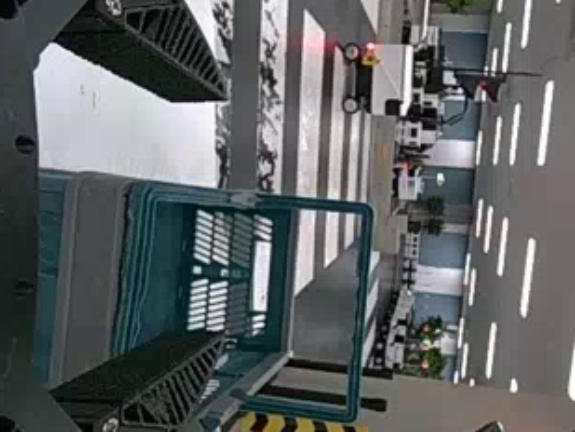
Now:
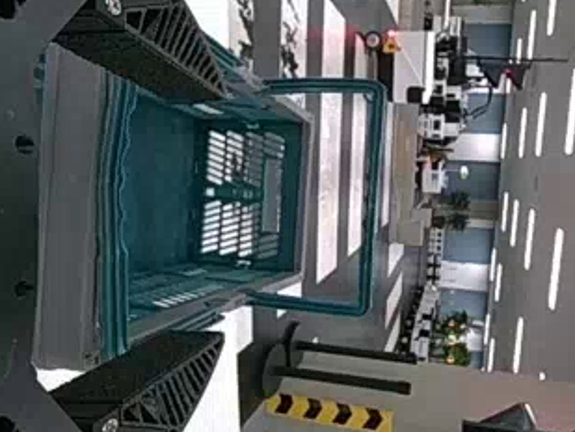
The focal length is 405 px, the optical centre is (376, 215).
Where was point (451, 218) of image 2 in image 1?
[426, 223]
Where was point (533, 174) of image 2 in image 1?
[506, 182]
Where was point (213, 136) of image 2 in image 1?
[201, 215]
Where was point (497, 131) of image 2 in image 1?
[473, 137]
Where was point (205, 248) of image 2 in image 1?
[192, 326]
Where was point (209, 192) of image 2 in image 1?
[196, 270]
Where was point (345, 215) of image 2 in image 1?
[322, 226]
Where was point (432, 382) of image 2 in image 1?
[408, 397]
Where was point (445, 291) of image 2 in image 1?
[420, 295]
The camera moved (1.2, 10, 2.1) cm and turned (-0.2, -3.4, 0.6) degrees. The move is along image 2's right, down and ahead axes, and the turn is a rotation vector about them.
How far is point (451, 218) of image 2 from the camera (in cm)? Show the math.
Match in image 1: (426, 223)
Lens distortion: small
Without the rotation = (426, 223) rotated by (0.2, 3.4, -0.6) degrees = (451, 221)
Parallax in y = 221 - 218 = 3 px, too small to triangulate
Estimated depth ≈ 1163.8 cm
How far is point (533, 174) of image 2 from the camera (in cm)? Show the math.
Match in image 1: (506, 182)
Lens distortion: small
Without the rotation = (506, 182) rotated by (0.2, 3.4, -0.6) degrees = (533, 178)
Parallax in y = 178 - 174 = 4 px, too small to triangulate
Estimated depth ≈ 850.0 cm
